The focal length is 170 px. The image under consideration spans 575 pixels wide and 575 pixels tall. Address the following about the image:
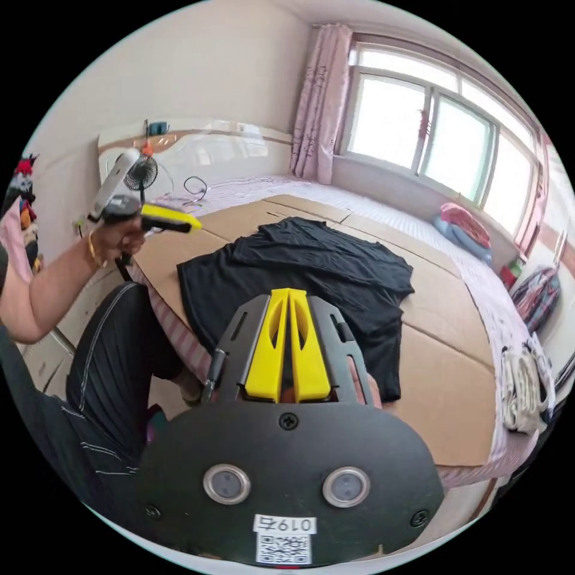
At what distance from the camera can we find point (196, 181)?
123.9 cm

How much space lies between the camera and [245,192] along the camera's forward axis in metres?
1.344

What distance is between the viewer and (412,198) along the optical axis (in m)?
1.851

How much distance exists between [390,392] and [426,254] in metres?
0.963

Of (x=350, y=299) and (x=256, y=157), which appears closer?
(x=350, y=299)

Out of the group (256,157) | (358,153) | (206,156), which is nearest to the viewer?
(206,156)

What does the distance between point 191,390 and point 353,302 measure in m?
0.940

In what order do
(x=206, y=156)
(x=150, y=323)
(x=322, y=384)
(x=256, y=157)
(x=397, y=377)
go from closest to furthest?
(x=322, y=384) < (x=397, y=377) < (x=150, y=323) < (x=206, y=156) < (x=256, y=157)

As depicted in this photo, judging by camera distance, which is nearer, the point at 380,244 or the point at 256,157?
the point at 380,244

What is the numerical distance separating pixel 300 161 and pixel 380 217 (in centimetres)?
173.4

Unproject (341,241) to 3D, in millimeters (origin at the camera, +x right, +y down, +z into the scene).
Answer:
(255, -236, 722)

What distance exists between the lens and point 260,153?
1721 mm

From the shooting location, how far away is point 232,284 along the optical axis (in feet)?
1.435

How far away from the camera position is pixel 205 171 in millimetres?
1282

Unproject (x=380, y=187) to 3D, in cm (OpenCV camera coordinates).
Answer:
(143.5, -158.9, 202.8)

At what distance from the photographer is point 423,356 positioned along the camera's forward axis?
1.052ft

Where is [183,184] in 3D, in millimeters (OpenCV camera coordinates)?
(-896, -957, 1141)

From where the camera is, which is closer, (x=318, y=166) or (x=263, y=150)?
(x=263, y=150)

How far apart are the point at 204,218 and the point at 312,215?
0.653 m

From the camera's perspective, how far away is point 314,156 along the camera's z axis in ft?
6.888

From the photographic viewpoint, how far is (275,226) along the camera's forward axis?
729 mm

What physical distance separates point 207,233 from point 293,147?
99.59 inches

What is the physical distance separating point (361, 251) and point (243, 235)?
0.507 m
